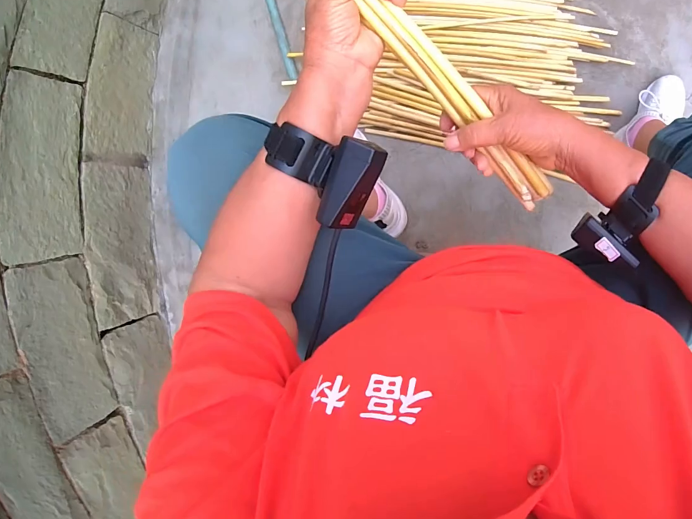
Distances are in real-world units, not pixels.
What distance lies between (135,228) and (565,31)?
1073 mm

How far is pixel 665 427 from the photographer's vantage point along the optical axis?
0.423ft

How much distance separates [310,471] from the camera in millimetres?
176

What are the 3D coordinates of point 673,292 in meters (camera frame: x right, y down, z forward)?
(0.299, 0.040, 0.260)

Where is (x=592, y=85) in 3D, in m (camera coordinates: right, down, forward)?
(0.473, -0.343, 0.581)

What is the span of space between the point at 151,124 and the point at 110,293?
0.433 meters

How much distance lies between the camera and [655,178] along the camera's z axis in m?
0.227

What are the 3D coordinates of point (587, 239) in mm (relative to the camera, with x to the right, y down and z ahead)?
(217, -15, 298)

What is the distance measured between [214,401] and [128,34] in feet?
3.160

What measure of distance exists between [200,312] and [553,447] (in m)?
0.252

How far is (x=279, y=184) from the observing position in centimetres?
28.8

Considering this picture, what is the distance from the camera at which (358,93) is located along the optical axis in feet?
0.939

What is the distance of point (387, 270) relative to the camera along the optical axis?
1.320ft

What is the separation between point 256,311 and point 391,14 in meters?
0.261

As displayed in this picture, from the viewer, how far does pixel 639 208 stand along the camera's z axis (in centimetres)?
23.9

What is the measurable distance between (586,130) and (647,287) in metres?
0.169

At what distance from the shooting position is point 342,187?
0.278 m

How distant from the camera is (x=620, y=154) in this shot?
0.797 ft
